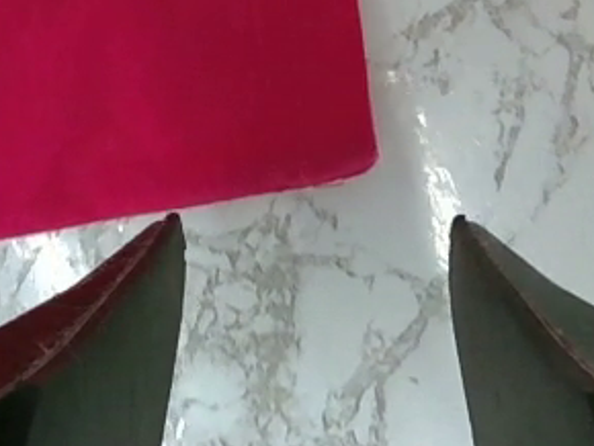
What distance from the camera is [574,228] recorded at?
181 mm

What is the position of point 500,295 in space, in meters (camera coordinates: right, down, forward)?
(0.028, 0.010, 0.109)

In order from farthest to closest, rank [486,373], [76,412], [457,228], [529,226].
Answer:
[529,226] > [457,228] > [486,373] > [76,412]

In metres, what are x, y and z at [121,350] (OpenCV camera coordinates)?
(-0.023, 0.016, 0.107)

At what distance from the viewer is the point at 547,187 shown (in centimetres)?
17.9

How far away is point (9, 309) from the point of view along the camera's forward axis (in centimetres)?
18.3

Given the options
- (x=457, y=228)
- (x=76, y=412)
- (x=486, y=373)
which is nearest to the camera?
(x=76, y=412)

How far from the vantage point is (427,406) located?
0.19 metres

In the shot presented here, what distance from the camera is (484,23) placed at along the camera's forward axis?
0.560 feet

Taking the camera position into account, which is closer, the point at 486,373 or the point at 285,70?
the point at 486,373

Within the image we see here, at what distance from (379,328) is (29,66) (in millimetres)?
96

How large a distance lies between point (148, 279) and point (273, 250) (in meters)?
0.06

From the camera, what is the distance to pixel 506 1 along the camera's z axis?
0.17 m

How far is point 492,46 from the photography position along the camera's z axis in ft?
0.56

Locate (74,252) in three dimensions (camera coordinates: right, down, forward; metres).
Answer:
(-0.049, 0.006, 0.181)

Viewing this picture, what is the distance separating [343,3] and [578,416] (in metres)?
0.11

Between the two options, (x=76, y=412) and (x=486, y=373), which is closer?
(x=76, y=412)

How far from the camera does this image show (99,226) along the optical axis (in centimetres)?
17.9

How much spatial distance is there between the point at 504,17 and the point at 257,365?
0.10 m

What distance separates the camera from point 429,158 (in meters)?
0.18

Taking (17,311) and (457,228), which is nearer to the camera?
(457,228)

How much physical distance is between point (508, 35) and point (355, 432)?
0.10 meters

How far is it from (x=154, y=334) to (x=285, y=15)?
0.249 feet
